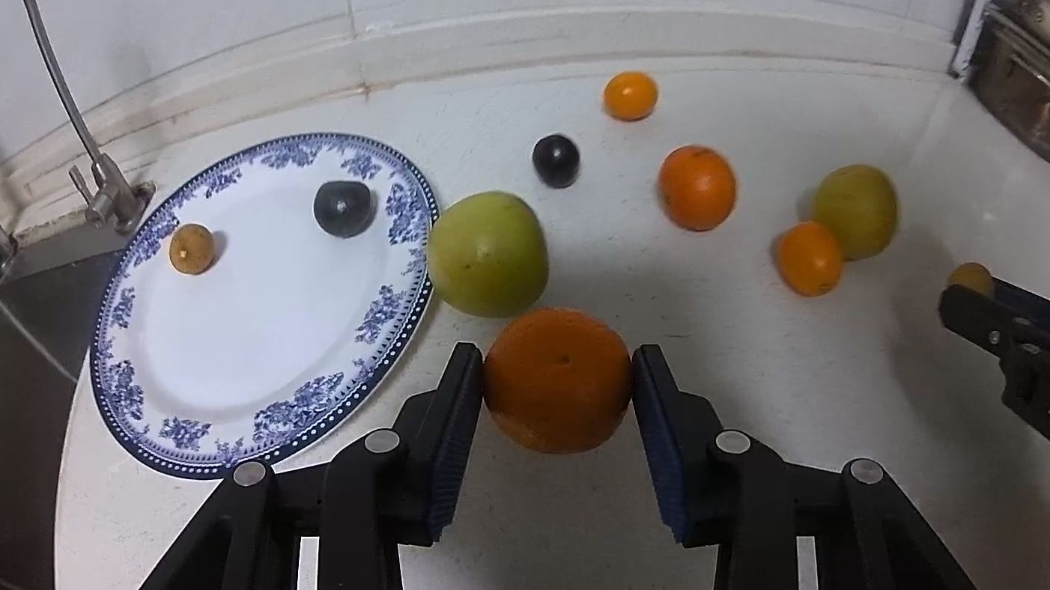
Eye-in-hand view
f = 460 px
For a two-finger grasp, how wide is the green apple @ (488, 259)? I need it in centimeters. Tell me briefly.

Approximately 4.4cm.

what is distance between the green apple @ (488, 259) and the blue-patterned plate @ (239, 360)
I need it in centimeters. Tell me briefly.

Just about 12.6cm.

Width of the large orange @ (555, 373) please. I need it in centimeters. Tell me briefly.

About 3.6cm, judging by the image.

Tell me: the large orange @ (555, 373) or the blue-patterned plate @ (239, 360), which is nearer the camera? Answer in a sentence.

That would be the large orange.

